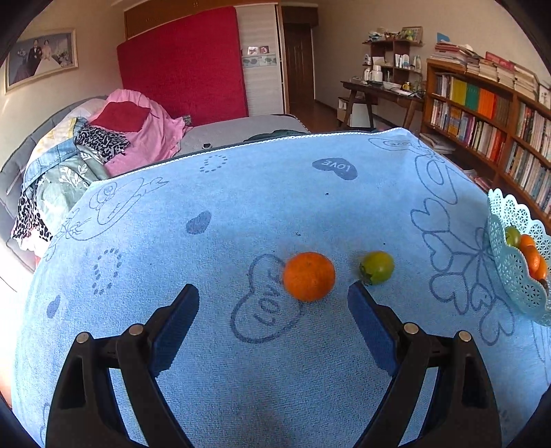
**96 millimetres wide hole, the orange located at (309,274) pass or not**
yes

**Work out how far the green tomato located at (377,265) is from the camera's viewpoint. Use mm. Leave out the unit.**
154

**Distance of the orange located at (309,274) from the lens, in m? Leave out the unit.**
0.146

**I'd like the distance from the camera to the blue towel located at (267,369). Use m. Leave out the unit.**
0.122

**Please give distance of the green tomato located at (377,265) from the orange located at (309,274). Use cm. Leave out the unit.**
5.9

